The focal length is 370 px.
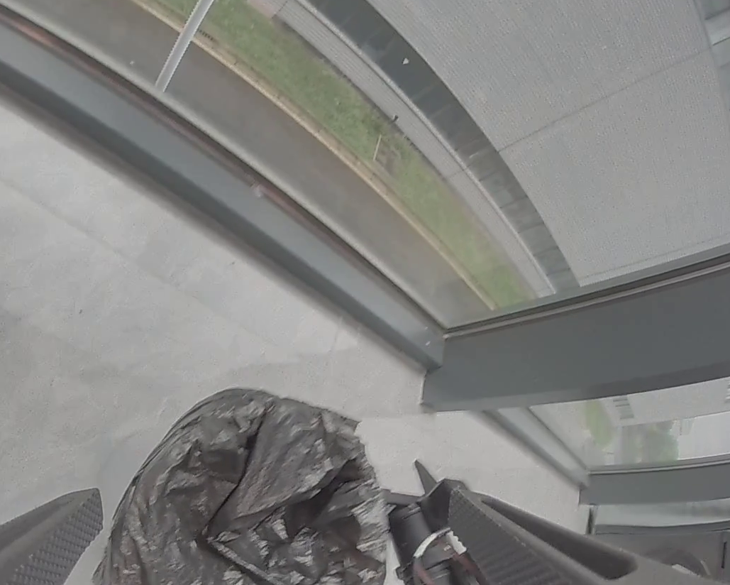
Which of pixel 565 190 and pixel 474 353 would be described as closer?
pixel 565 190

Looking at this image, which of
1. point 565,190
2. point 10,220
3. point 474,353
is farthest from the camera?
point 474,353

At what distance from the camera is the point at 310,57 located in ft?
1.268

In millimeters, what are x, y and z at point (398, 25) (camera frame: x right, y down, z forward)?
(48, -278, 346)

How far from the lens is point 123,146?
0.395m

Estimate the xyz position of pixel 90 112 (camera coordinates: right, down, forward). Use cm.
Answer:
(-33.2, -23.9, 35.4)

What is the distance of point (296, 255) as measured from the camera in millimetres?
546

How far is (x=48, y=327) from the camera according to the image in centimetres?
30.4

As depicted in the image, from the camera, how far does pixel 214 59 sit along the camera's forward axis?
0.388m

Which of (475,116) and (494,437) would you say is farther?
(494,437)

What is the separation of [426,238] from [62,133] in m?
0.562

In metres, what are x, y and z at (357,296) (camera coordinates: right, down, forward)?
(-0.013, 0.006, 0.619)

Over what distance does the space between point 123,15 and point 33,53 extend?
138 mm

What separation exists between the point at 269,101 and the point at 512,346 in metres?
0.584

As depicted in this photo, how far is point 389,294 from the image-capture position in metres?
0.683

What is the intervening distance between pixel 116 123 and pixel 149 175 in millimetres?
85

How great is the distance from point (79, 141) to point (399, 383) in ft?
2.231

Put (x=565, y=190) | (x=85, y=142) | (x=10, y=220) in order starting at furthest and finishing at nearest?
(x=565, y=190) → (x=85, y=142) → (x=10, y=220)

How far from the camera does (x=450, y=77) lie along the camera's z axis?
1.275ft

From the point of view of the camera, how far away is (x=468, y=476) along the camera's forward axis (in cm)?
86.8

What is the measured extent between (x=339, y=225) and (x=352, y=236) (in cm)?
3.3

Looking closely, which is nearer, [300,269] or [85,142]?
[85,142]

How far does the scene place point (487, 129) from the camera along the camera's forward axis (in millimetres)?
437
